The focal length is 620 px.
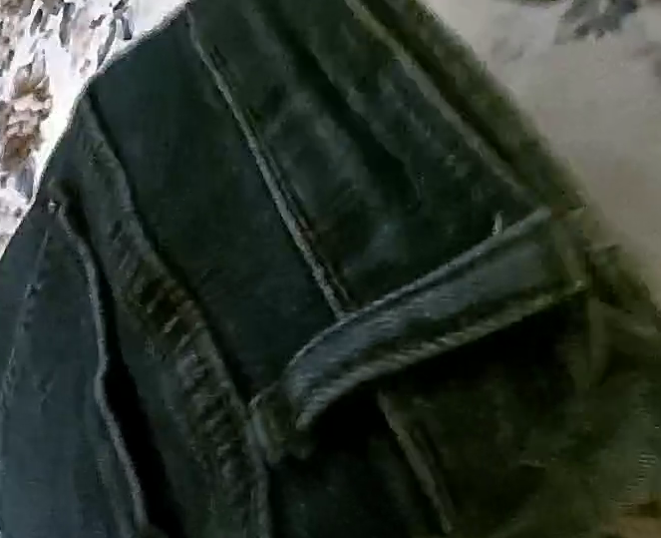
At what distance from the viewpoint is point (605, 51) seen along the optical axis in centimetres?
14.7

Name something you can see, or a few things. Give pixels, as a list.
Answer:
- pants (284, 276)

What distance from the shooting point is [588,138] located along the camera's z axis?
14.8 centimetres

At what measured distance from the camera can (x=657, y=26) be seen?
0.137 metres

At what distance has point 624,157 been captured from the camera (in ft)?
0.463

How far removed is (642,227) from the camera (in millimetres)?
136

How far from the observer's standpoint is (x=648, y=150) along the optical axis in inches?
5.41
